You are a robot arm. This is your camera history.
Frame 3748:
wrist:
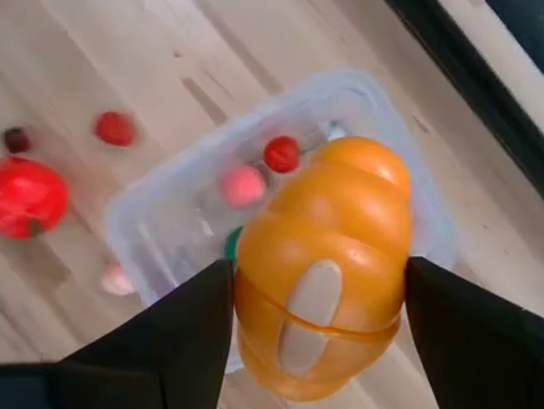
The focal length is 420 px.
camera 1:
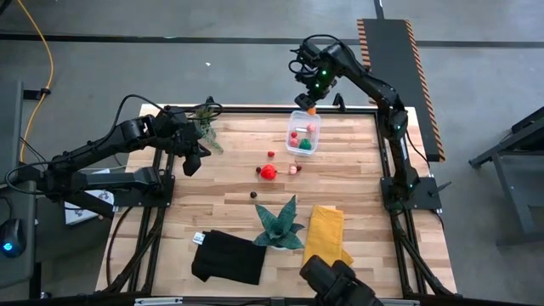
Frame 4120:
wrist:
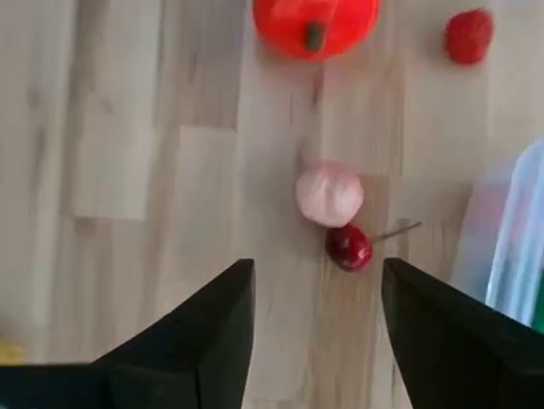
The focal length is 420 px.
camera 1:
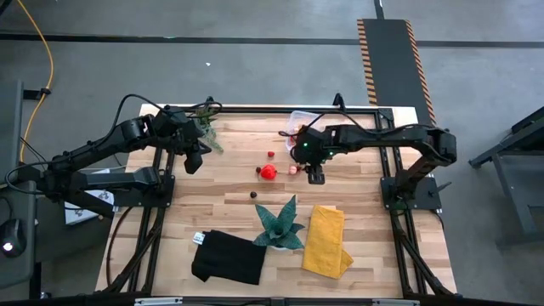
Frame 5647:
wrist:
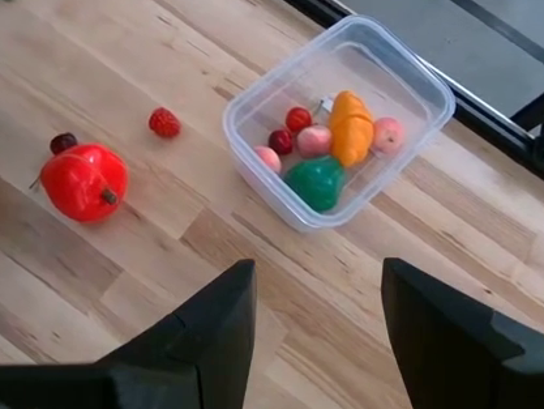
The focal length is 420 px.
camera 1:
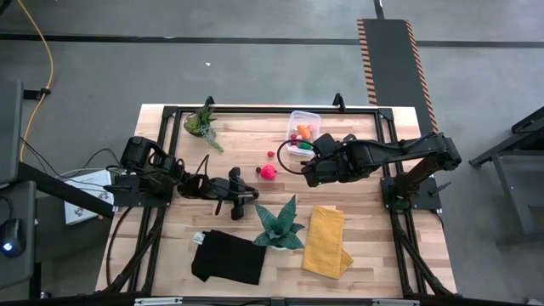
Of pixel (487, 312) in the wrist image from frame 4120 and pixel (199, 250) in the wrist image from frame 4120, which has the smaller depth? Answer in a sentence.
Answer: For pixel (487, 312) in the wrist image from frame 4120 versus pixel (199, 250) in the wrist image from frame 4120, closer to the camera is pixel (487, 312) in the wrist image from frame 4120.
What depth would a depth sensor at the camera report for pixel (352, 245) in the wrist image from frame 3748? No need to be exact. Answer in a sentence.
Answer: The picture puts pixel (352, 245) in the wrist image from frame 3748 at a depth of 89 millimetres.
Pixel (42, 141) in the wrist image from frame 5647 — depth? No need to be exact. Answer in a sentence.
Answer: Judging by eye, pixel (42, 141) in the wrist image from frame 5647 is 366 millimetres from the camera.
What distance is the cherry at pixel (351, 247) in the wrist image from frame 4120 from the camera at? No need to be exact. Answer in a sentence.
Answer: The range from the camera to the cherry at pixel (351, 247) in the wrist image from frame 4120 is 201 millimetres.
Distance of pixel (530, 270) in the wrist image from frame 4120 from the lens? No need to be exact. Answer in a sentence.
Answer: The range from the camera to pixel (530, 270) in the wrist image from frame 4120 is 136 millimetres.
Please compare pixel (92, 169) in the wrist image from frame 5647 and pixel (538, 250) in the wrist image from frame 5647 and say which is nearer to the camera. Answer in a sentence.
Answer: Weighing pixel (92, 169) in the wrist image from frame 5647 against pixel (538, 250) in the wrist image from frame 5647 for camera distance, the nearer is pixel (92, 169) in the wrist image from frame 5647.
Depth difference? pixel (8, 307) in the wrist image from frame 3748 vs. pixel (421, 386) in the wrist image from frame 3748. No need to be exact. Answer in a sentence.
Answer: The depth of pixel (8, 307) in the wrist image from frame 3748 exceeds that of pixel (421, 386) in the wrist image from frame 3748 by 64 millimetres.
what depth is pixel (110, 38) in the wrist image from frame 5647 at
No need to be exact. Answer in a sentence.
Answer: In camera coordinates, pixel (110, 38) in the wrist image from frame 5647 has a depth of 409 millimetres.
